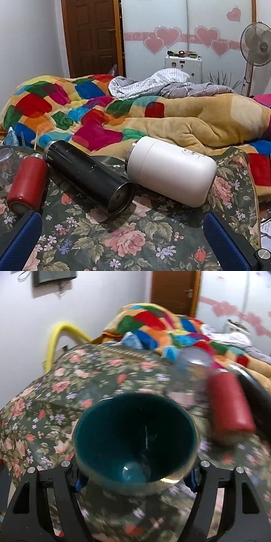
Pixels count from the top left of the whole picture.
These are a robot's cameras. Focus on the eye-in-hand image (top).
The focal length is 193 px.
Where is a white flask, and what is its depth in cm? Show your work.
Location: (170, 170)
Opposite edges: (159, 194), (179, 146)
Size in the image = √((179 - 159)² + (194 - 146)²) = 52 px
Physical size ≈ 7.9 cm
Depth = focal length × physical size / size in the image = 193 × 7.9 / 52 = 29.3 cm
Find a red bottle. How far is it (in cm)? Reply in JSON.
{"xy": [28, 182], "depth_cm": 29.7}
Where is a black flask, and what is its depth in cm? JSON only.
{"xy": [90, 175], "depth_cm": 29.1}
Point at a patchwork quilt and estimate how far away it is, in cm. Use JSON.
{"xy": [127, 114], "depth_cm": 76.8}
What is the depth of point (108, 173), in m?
0.29
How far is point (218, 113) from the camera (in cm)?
57.0
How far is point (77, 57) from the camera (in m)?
2.51
